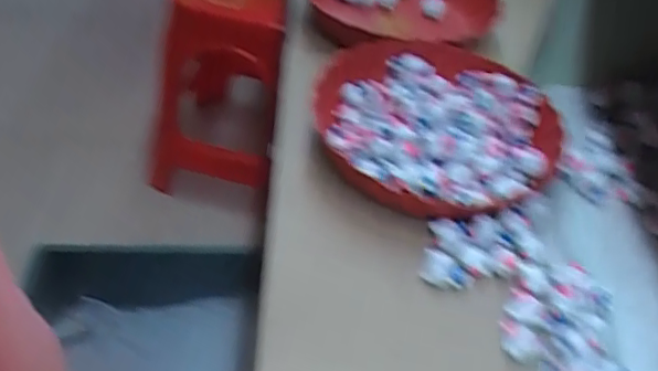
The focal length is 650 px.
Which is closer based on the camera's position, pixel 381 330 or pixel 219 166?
pixel 381 330

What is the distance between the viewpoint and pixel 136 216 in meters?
1.581

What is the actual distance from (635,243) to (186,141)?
101.1 centimetres

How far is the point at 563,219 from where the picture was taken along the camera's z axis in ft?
1.917

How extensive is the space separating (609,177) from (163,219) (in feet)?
3.652

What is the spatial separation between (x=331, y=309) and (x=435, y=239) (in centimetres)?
12.7

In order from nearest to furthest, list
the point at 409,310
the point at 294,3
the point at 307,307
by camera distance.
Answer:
the point at 409,310
the point at 307,307
the point at 294,3

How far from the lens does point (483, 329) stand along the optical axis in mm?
500

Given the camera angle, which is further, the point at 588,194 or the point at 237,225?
the point at 237,225

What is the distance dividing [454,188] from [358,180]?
0.267 ft

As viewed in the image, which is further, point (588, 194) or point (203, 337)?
point (203, 337)

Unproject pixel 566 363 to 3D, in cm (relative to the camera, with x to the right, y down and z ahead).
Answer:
(17.0, 12.8, 46.6)

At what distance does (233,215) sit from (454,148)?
2.748 ft

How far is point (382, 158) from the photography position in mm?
567

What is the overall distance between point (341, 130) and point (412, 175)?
109 mm

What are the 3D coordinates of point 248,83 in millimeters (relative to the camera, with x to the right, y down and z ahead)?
(-220, -280, 1788)

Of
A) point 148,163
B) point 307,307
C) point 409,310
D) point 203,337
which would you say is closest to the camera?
point 409,310

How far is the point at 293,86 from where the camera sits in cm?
68.1

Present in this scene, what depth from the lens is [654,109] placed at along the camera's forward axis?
27.26 inches

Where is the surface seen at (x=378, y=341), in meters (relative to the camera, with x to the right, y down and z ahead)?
(0.043, 0.137, 0.573)

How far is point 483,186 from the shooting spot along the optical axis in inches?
22.45

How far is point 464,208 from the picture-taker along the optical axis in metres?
0.538

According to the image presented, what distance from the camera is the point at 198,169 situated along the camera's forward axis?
1.410 m
